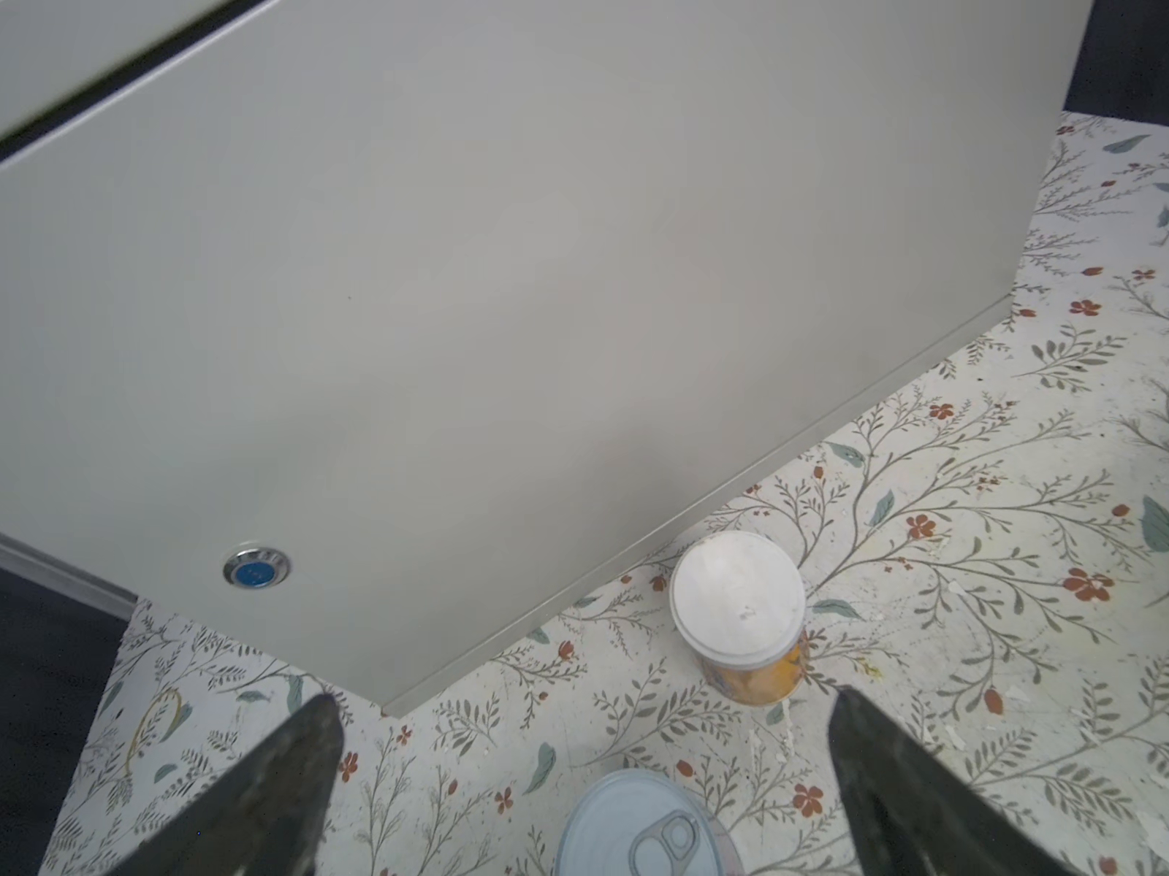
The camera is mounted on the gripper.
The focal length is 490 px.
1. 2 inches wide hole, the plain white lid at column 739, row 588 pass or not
no
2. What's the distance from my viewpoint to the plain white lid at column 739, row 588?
248 millimeters
